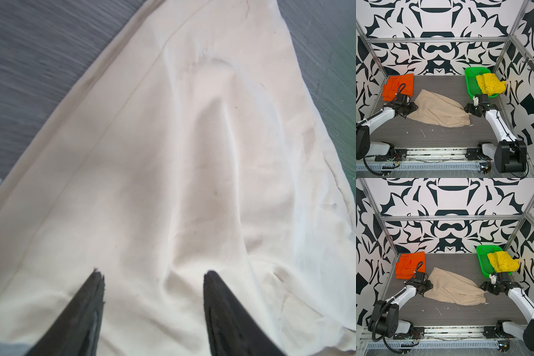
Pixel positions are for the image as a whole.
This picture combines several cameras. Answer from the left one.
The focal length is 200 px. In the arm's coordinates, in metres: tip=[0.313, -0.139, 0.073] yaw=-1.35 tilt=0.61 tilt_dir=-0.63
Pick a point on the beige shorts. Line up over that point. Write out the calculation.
Beige shorts: at (168, 154)
Going straight down, the gripper lands at: (112, 240)
Offset right in the image ≈ 0.040 m
Offset up in the image ≈ 0.058 m
Image right, in the arm's axes = (cos(yaw), sin(yaw)) = (cos(-1.35), sin(-1.35)) = (0.219, -0.976)
Image up, in the arm's axes = (-sin(yaw), cos(yaw)) = (0.976, 0.219)
Move = offset right · image right + offset up · image up = 0.040 · (0.219, -0.976) + 0.058 · (0.976, 0.219) = (0.065, -0.026) m
New position = tip + move = (0.313, -0.139) + (0.065, -0.026) = (0.378, -0.165) m
Length of the move = √(0.065² + (-0.026)²) = 0.070 m
Lined up to begin with (within 0.02 m)? 0.070 ≥ 0.02, so no
